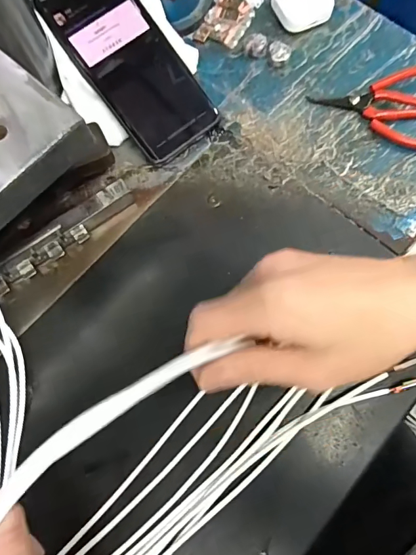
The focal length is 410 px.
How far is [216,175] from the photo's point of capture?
352 millimetres

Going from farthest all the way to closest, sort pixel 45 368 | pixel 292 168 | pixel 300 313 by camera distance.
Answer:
pixel 292 168 > pixel 45 368 > pixel 300 313

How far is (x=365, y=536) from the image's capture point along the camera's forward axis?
442 millimetres

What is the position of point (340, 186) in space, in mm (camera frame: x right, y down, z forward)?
(111, -76, 342)

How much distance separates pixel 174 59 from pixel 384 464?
0.479 metres

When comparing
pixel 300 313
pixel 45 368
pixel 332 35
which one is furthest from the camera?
pixel 332 35

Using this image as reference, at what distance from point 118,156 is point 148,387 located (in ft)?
0.726

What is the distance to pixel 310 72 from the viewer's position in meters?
0.379

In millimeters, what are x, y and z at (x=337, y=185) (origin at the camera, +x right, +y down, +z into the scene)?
(109, -77, 342)

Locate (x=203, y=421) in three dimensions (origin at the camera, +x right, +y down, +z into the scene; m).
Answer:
(-0.003, 0.105, 0.293)

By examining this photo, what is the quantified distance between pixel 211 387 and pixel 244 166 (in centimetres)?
20.5

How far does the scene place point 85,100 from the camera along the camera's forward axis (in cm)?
34.6

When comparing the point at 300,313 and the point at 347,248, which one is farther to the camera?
the point at 347,248

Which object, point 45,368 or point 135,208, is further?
point 135,208

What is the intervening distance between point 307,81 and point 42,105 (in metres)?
0.245

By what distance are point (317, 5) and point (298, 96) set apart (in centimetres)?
8.6

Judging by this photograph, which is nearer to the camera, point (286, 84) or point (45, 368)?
point (45, 368)

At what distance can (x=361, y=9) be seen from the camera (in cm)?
39.3

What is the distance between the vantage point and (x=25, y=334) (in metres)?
0.311

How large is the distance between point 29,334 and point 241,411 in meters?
0.169

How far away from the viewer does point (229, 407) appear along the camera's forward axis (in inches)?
11.54

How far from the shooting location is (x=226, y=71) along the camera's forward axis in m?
0.381

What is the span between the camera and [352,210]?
336mm
